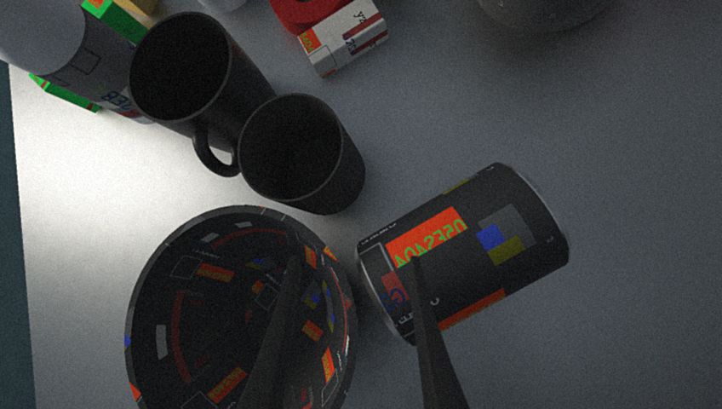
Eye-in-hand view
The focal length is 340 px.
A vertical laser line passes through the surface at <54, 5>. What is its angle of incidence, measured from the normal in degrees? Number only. 60
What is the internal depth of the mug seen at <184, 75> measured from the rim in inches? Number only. 3.0
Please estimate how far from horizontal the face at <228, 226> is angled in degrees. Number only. 70
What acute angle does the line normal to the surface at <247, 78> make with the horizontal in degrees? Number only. 1
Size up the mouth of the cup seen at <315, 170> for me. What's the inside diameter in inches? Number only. 2.6
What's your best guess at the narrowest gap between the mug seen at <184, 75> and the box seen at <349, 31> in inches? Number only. 1.6
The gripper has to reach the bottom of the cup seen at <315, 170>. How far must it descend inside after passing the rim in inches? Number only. 2.8
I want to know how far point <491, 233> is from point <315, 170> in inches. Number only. 6.1
